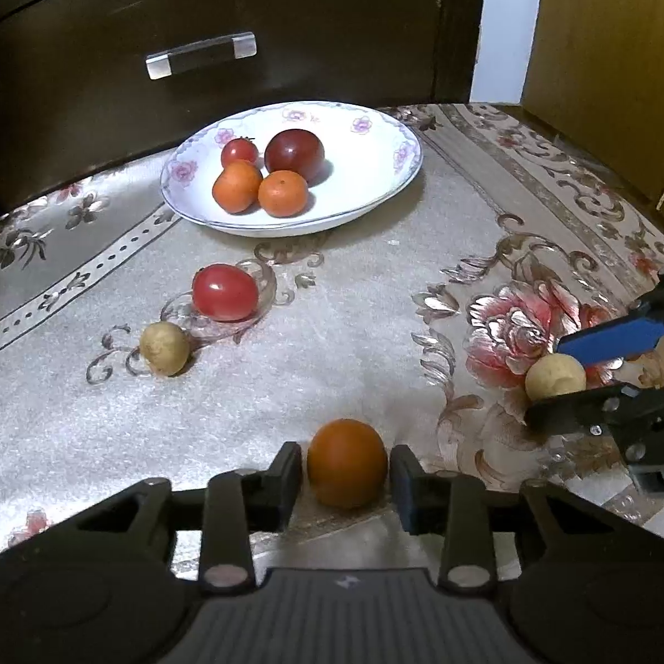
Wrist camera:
### Which is closer to where the photo was taken from, the yellowish fruit @ [557, 374] or the white flowered plate @ [371, 156]?
the yellowish fruit

### Who's closer to the camera, the metal handle @ [236, 46] or the small red tomato @ [224, 291]?
the small red tomato

### Can you tell how far the patterned cloth @ [409, 319] is from the camera?
21.4 cm

### For the small red tomato @ [224, 291], is its width over 8 cm? Return a boolean.
false

